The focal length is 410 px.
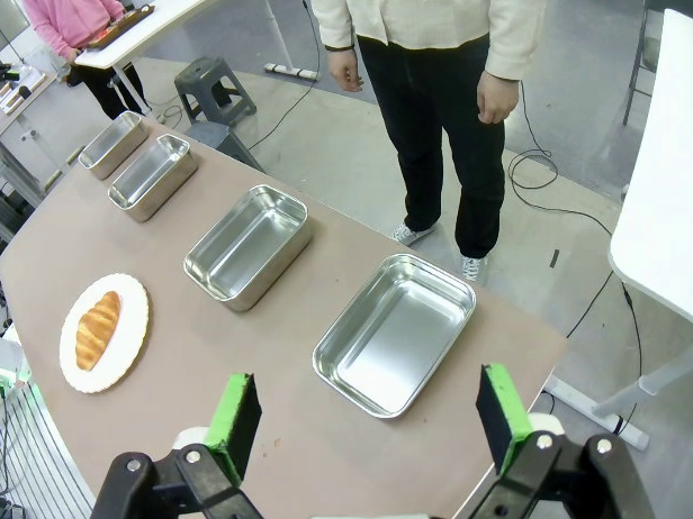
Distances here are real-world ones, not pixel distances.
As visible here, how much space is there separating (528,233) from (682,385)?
0.88 metres

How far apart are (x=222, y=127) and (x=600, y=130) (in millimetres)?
1858

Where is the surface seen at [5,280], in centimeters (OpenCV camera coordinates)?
(-88.7, 4.8, 78.3)

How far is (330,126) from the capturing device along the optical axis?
2186mm

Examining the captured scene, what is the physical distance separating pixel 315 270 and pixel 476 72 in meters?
0.56

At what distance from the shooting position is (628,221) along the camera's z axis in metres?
0.51

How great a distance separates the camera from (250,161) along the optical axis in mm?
1766

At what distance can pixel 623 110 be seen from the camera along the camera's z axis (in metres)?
1.79

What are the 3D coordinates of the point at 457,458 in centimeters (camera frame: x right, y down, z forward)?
(12.5, 22.5, 40.9)

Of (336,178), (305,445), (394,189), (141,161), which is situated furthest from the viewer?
(336,178)

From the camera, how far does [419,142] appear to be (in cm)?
115.3

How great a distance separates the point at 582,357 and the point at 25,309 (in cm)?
166.0

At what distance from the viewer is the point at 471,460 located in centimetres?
40.4

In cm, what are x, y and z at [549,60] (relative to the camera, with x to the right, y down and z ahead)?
(129.0, -127.9, 214.0)

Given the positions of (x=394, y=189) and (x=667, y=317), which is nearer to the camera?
(x=667, y=317)

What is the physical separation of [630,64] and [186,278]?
9.441 feet

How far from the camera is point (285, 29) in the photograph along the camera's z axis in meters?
2.98

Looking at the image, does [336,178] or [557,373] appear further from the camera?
[336,178]

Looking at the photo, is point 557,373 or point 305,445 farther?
point 557,373

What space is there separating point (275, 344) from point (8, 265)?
85.4 centimetres

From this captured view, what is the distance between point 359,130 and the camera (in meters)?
2.11

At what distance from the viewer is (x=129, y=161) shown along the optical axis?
34.03 inches

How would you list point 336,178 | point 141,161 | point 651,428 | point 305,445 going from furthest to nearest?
point 336,178 → point 651,428 → point 141,161 → point 305,445
